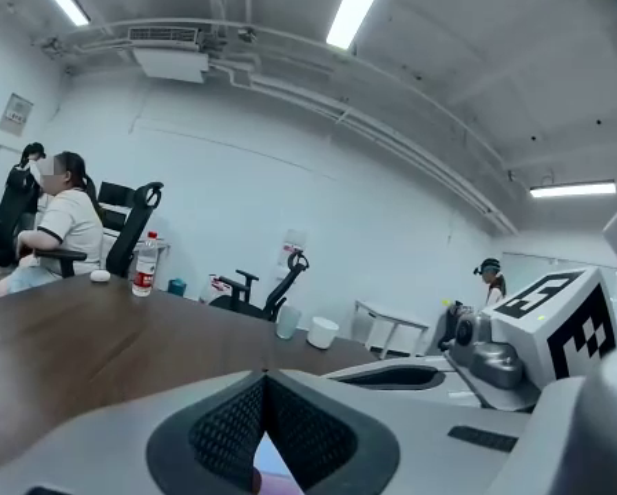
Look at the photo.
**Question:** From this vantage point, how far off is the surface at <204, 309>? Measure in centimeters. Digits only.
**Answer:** 68.4

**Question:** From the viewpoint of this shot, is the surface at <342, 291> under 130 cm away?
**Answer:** No

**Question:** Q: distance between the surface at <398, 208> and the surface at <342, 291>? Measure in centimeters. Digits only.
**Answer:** 171.9

